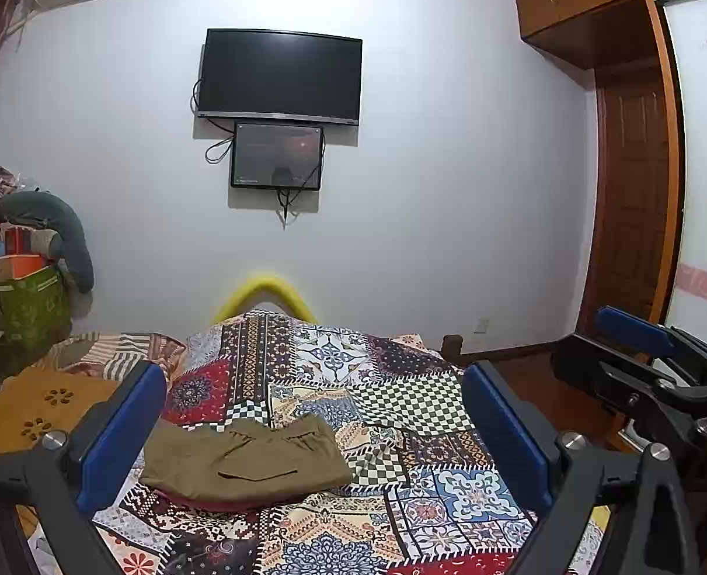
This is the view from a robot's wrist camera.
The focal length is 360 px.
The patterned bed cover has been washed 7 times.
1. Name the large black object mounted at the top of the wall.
A flat-screen TV or monitor
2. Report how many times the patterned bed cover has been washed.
The patterned bed cover has been washed 7 times.
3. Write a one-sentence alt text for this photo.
Blue-padded gripper fingers reach over a bed with a patchwork-patterned cover and a folded olive garment, facing a white wall.
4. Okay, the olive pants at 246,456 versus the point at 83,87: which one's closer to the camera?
the olive pants at 246,456
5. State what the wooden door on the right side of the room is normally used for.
It is used to open or close off the way into a room or space.
